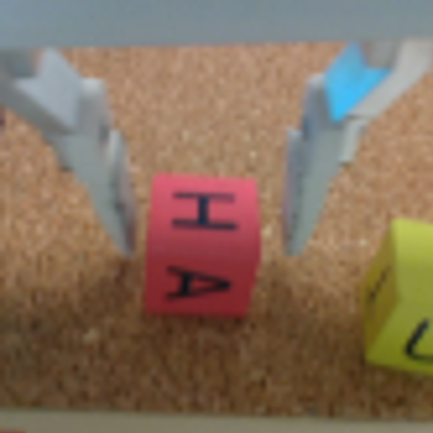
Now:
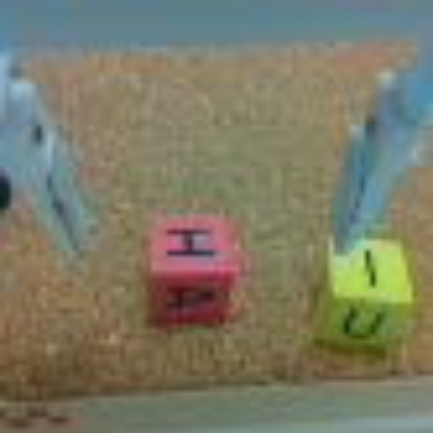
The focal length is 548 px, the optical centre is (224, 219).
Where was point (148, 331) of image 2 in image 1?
[141, 328]
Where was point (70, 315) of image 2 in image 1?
[43, 298]
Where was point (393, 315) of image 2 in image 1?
out of view
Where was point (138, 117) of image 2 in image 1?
[163, 70]
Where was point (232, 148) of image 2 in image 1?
[273, 113]
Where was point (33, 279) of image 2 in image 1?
[4, 248]
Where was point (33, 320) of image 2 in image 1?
out of view
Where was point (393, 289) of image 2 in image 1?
out of view
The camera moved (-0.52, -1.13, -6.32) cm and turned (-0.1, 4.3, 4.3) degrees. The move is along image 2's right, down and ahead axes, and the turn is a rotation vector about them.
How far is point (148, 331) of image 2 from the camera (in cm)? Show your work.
In image 1: (141, 328)
Lens distortion: small
Without the rotation = (141, 328) rotated by (0.1, -4.3, -4.3) degrees = (107, 336)
Shift in x = 107 − 148 = -41 px
Pixels from centre = 107 − 224 = -117 px
Depth = (focal length × move right − pixels from centre × move ahead) / shift = (548 × (-0.52) − (-117) × (-6.32)) / (-41) = (-284.96 − 739.44) / (-41) = -1024.4 / (-41) = 25.0 cm
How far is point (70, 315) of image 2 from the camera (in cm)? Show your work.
In image 1: (43, 298)
Lens distortion: small
Without the rotation = (43, 298) rotated by (0.1, -4.3, -4.3) degrees = (3, 315)
Shift in x = 3 − 70 = -67 px
Pixels from centre = 3 − 224 = -221 px
Depth = (focal length × move right − pixels from centre × move ahead) / shift = (548 × (-0.52) − (-221) × (-6.32)) / (-67) = (-284.96 − 1396.72) / (-67) = -1681.68 / (-67) = 25.1 cm
